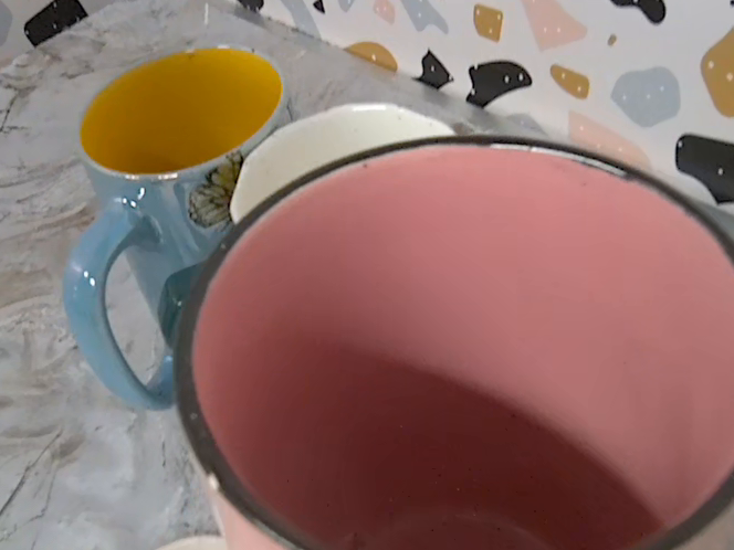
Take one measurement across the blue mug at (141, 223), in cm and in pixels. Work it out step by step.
Real size ≈ 13.7 cm
Edges: (86, 361), (213, 47)
Apparent size = √((213 − 86)² + (361 − 47)²) = 339 px
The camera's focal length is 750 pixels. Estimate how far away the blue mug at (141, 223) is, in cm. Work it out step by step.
Depth = focal length × real size ÷ apparent size = 750 × 13.7 ÷ 339 = 30.3 cm
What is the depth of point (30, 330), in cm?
39.3
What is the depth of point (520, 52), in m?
0.448
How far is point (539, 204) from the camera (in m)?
0.135
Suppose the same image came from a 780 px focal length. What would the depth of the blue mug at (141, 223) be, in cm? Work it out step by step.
Depth = focal length × real size ÷ apparent size = 780 × 13.7 ÷ 339 = 31.5 cm
